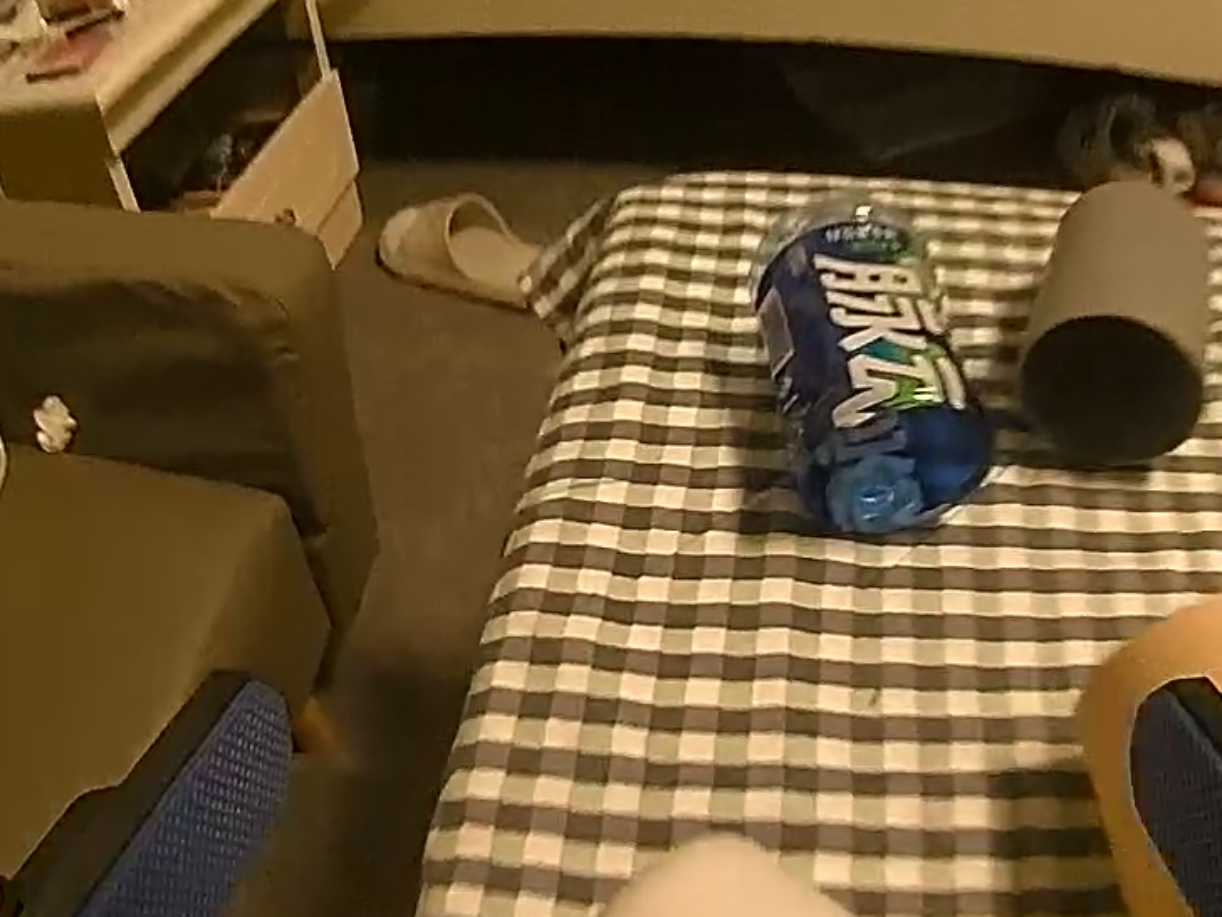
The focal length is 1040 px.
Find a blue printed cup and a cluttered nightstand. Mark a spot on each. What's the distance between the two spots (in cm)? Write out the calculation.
Blue printed cup: pixel (873, 377), depth: about 30.7 cm
Cluttered nightstand: pixel (109, 49), depth: about 75.6 cm
Difference in the image plane: about 64.0 cm
Depth difference = 75.6 - 30.7 = 44.9 cm
Total distance = sqrt(difference in the image plane^2 + depth difference^2) = sqrt(64.0^2 + 44.9^2) = 78.2 cm
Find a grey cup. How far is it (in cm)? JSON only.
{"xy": [1117, 326], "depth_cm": 33.7}
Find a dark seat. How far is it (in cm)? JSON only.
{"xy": [42, 452], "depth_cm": 63.2}
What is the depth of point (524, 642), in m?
0.31
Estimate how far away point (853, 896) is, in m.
0.25
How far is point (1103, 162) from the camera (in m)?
1.32
